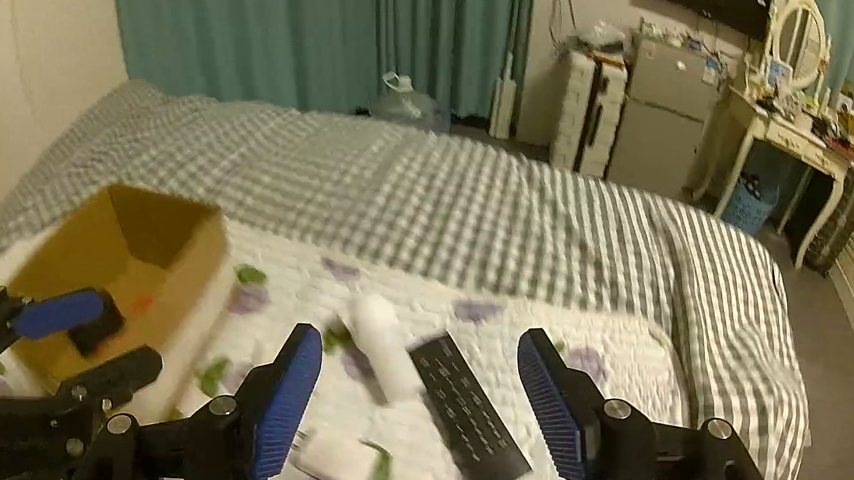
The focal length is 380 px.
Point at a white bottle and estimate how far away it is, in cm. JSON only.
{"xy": [384, 345], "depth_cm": 29.8}
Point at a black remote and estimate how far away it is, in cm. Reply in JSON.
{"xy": [468, 414], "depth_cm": 26.8}
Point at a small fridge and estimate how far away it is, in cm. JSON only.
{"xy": [661, 122], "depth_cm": 138.4}
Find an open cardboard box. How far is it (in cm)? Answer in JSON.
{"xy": [132, 263], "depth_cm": 36.8}
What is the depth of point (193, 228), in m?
0.32
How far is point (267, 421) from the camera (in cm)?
7.2
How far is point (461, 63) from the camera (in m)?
2.02
